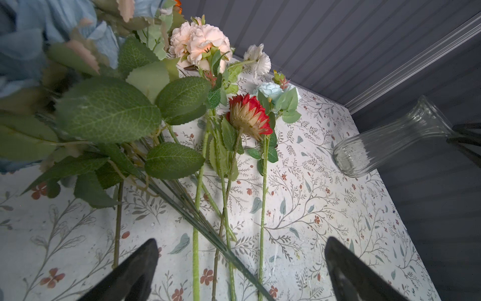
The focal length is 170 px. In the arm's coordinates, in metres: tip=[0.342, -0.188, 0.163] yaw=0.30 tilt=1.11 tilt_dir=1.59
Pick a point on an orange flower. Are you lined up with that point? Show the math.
Orange flower: at (55, 277)
Going straight down, the gripper lands at: (178, 258)
Error right in the image ≈ -0.105 m
Error up in the image ≈ -0.015 m
Image right, in the arm's axes = (cos(yaw), sin(yaw)) = (cos(0.30), sin(0.30)) = (0.955, 0.296)
Image up, in the arm's axes = (-sin(yaw), cos(yaw)) = (-0.296, 0.955)
Move = error right × image right + error up × image up = -0.105 × (0.955, 0.296) + (-0.015) × (-0.296, 0.955) = (-0.096, -0.045) m
Target = tip + move = (0.342, -0.188) + (-0.096, -0.045) = (0.246, -0.233) m
Length of the move = √((-0.096)² + (-0.045)²) = 0.106 m
Lined up (within 0.02 m)? 0.106 ≥ 0.02, so no
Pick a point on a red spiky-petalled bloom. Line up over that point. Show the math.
Red spiky-petalled bloom: at (246, 116)
Going straight down, the gripper lands at: (178, 258)
Error right in the image ≈ 0.063 m
Error up in the image ≈ 0.194 m
Image right, in the arm's axes = (cos(yaw), sin(yaw)) = (cos(0.30), sin(0.30)) = (0.955, 0.296)
Image up, in the arm's axes = (-sin(yaw), cos(yaw)) = (-0.296, 0.955)
Move = error right × image right + error up × image up = 0.063 × (0.955, 0.296) + 0.194 × (-0.296, 0.955) = (0.003, 0.204) m
Target = tip + move = (0.342, -0.188) + (0.003, 0.204) = (0.345, 0.016) m
Length of the move = √(0.003² + 0.204²) = 0.204 m
Lined up already (within 0.02 m)? 0.204 ≥ 0.02, so no
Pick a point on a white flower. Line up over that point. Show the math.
White flower: at (254, 54)
Going straight down, the gripper lands at: (178, 258)
Error right in the image ≈ 0.091 m
Error up in the image ≈ 0.394 m
Image right, in the arm's axes = (cos(yaw), sin(yaw)) = (cos(0.30), sin(0.30)) = (0.955, 0.296)
Image up, in the arm's axes = (-sin(yaw), cos(yaw)) = (-0.296, 0.955)
Move = error right × image right + error up × image up = 0.091 × (0.955, 0.296) + 0.394 × (-0.296, 0.955) = (-0.030, 0.403) m
Target = tip + move = (0.342, -0.188) + (-0.030, 0.403) = (0.312, 0.215) m
Length of the move = √((-0.030)² + 0.403²) = 0.404 m
Lined up already (within 0.02 m)? 0.404 ≥ 0.02, so no
